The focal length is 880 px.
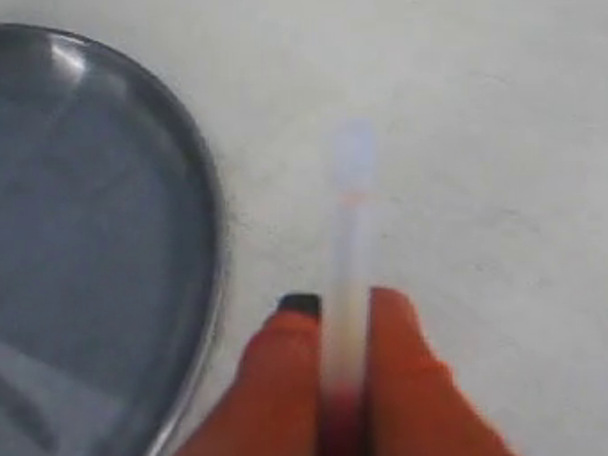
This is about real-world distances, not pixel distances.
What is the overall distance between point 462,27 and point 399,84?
0.041 m

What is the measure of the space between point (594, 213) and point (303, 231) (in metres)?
0.114

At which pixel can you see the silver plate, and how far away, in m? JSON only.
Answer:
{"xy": [202, 201], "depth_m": 0.360}

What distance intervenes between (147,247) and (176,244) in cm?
1.2

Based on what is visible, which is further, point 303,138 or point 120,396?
point 303,138

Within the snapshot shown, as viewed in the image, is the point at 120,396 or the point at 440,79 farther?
the point at 440,79

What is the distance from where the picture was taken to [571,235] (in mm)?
333

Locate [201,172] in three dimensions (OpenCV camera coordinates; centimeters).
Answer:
(-4.2, -2.3, 36.5)

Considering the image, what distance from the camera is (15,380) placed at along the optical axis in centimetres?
34.8

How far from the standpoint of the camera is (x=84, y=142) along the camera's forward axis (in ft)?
1.277

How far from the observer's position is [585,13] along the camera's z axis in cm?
37.9

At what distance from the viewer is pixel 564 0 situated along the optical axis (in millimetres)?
384

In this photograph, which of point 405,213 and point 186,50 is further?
point 186,50

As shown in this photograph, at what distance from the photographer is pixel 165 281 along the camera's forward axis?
1.154 ft

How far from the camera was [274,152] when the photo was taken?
37.4cm

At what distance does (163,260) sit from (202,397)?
0.058 metres

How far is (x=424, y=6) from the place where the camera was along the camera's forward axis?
39.7 cm

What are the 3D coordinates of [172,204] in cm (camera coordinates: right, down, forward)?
(-5.4, -1.0, 36.5)
